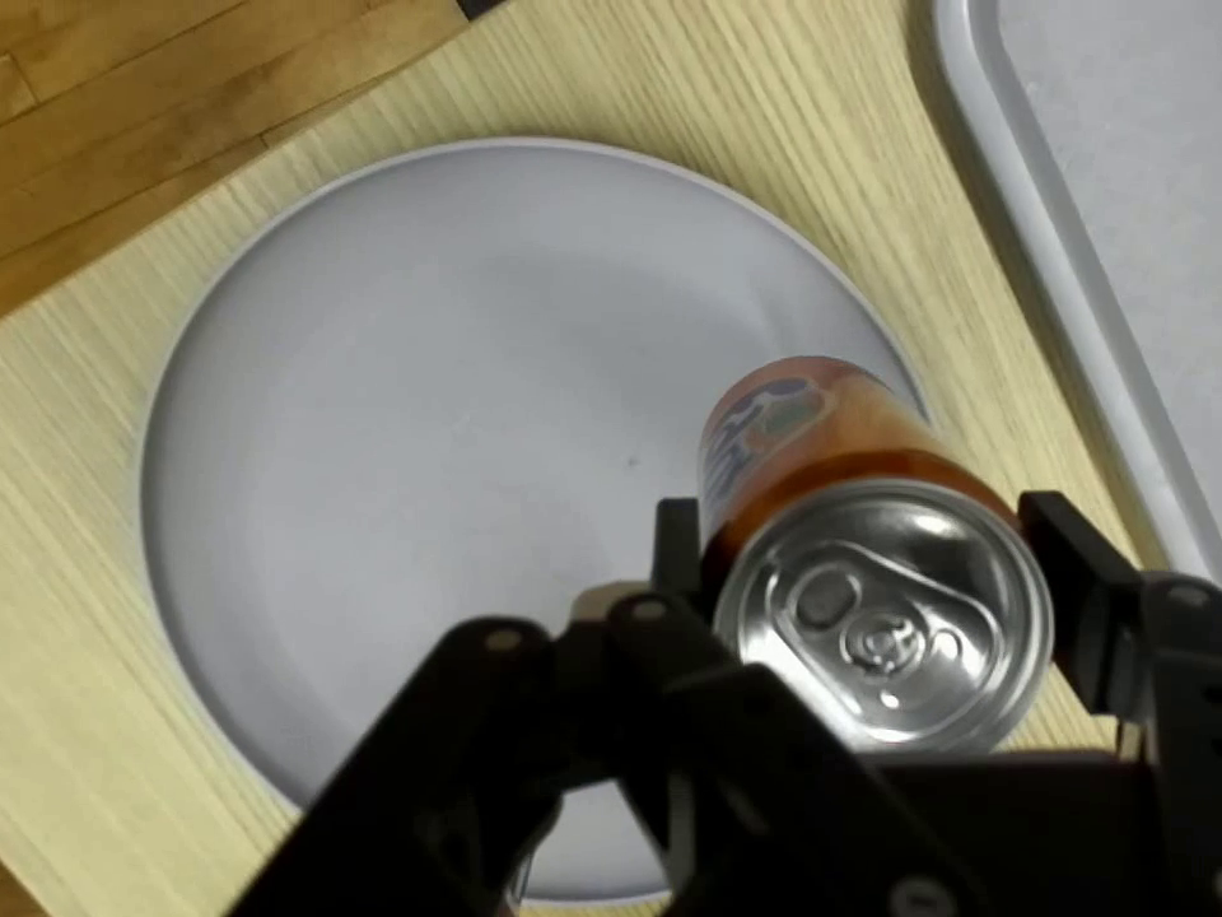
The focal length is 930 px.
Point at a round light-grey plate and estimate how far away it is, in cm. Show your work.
Pixel: (463, 348)
Opposite edges: (156, 600), (754, 205)
Size in pixels = √((754 − 156)² + (600 − 205)²) = 717 px
True size ≈ 23.8 cm
Depth = focal length × true size ÷ size in pixels = 930 × 23.8 ÷ 717 = 30.9 cm
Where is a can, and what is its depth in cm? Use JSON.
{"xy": [871, 568], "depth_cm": 14.2}
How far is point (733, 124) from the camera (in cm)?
27.5
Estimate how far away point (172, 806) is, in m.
0.353
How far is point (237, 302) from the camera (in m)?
0.291
